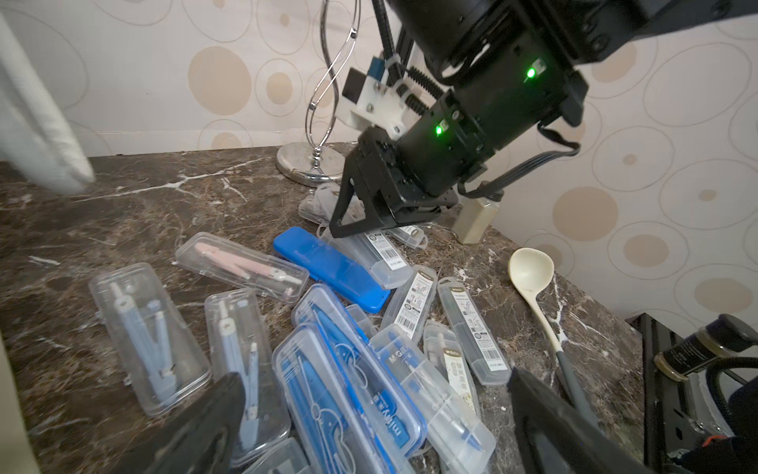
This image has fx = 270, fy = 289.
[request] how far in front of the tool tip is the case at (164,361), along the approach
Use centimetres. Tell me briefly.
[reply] 8.2 cm ahead.
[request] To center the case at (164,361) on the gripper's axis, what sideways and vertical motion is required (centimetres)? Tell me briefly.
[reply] Shift 16.6 cm left and 8.8 cm down.
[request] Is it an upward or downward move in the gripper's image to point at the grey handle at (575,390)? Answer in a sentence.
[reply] Shift down, then it points at the grey handle at (575,390).
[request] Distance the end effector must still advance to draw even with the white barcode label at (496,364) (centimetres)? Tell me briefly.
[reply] Approximately 13.9 cm.
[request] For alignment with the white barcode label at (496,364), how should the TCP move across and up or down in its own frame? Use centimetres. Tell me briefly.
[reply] Shift 13.3 cm right and 16.2 cm down.
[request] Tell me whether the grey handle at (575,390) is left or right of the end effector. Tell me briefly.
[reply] It's right for the grey handle at (575,390).
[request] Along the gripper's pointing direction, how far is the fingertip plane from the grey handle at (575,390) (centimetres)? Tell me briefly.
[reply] That'd be 13.4 cm.
